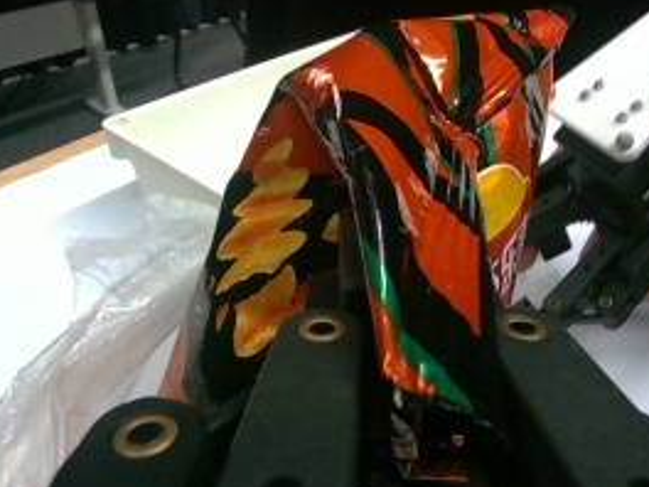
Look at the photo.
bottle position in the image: no bottle visible
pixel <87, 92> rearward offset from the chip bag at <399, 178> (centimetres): 194
